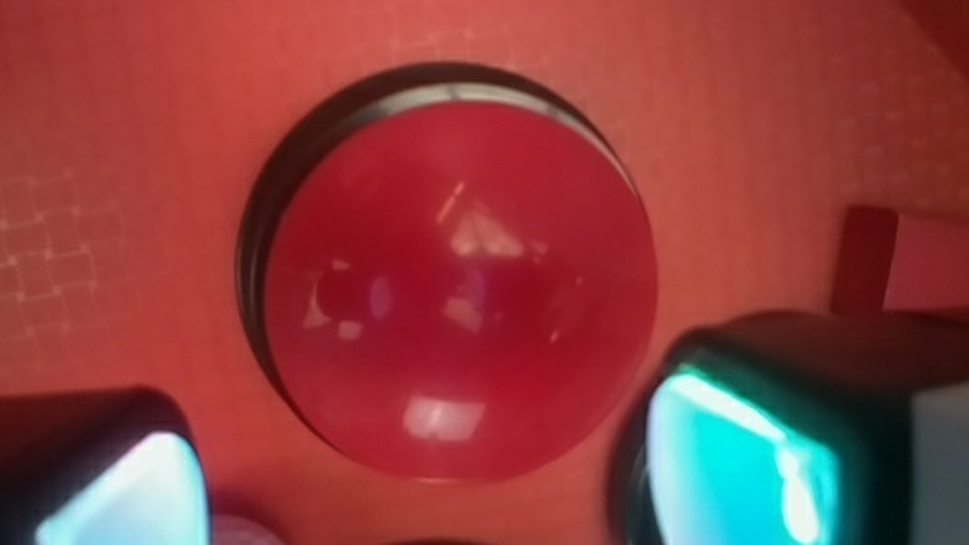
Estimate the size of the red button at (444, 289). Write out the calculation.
Physical size ≈ 6.9 cm
Edge pixels: (266, 285), (655, 294)
Size in pixels = √((655 - 266)² + (294 - 285)²) = 389 px
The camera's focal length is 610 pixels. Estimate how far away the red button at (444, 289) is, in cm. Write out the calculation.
Depth = focal length · physical size / size in pixels = 610 · 6.9 / 389 = 10.8 cm
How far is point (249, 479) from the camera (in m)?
0.138
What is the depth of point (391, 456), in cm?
10.8
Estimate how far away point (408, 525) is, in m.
0.145
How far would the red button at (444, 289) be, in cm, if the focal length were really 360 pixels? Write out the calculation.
Depth = focal length · physical size / size in pixels = 360 · 6.9 / 389 = 6.4 cm
